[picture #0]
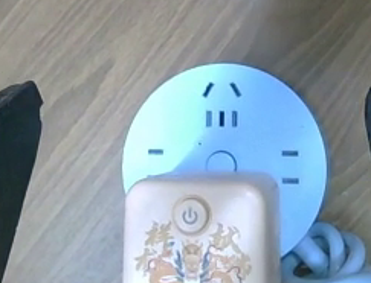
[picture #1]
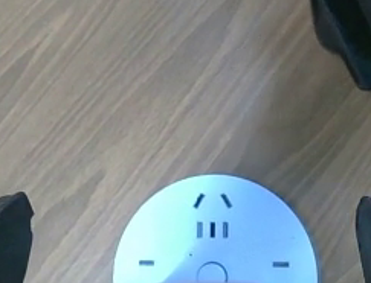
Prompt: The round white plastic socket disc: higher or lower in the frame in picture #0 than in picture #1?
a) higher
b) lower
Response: a

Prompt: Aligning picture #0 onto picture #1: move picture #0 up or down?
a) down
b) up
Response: a

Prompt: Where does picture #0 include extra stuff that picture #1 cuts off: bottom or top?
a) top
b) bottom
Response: b

